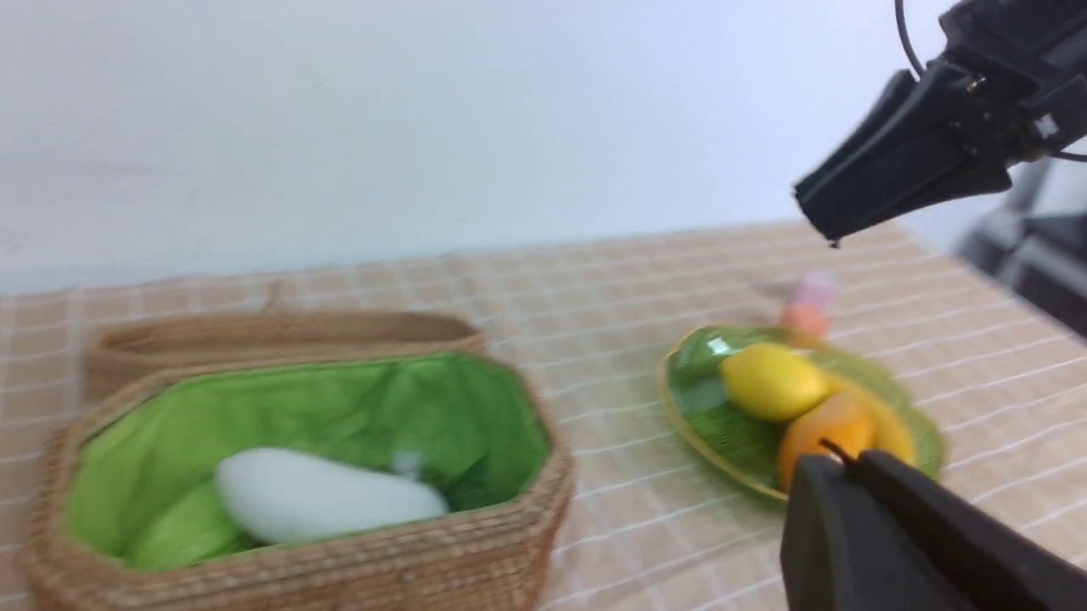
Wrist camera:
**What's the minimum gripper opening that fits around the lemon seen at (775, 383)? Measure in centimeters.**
7 centimeters.

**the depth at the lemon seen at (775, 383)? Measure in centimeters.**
65 centimeters.

